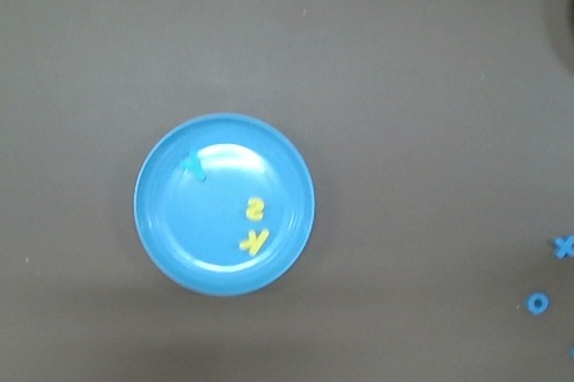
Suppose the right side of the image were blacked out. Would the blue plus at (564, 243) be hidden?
yes
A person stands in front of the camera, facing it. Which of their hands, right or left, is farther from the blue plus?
right
